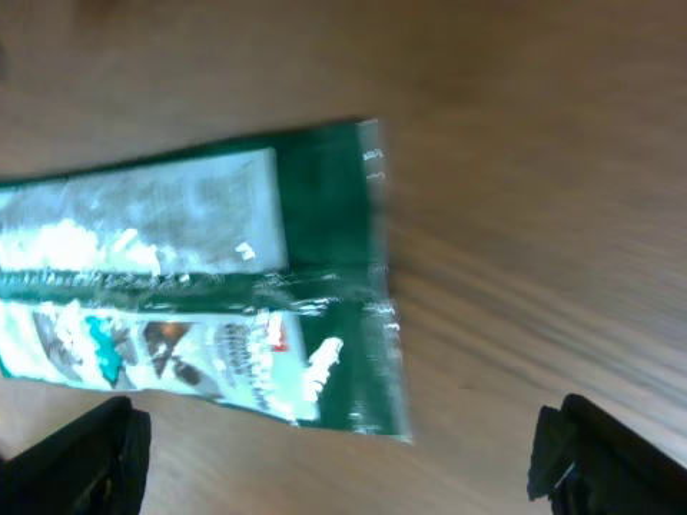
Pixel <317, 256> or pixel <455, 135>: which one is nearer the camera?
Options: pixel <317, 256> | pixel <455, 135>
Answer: pixel <455, 135>
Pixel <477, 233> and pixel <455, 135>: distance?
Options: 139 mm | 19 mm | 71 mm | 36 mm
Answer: 36 mm
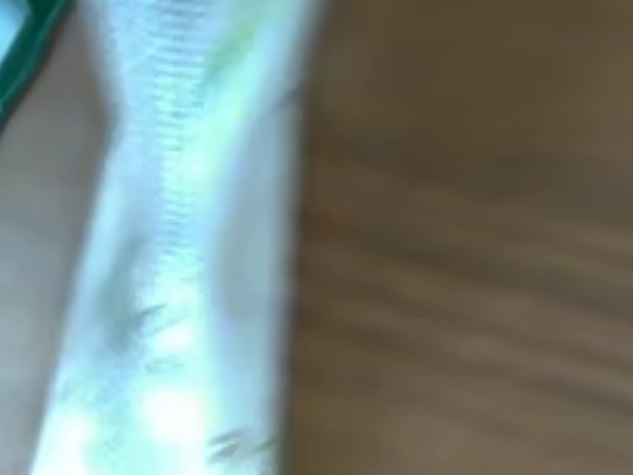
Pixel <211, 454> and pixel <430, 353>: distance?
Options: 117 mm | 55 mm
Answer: 55 mm
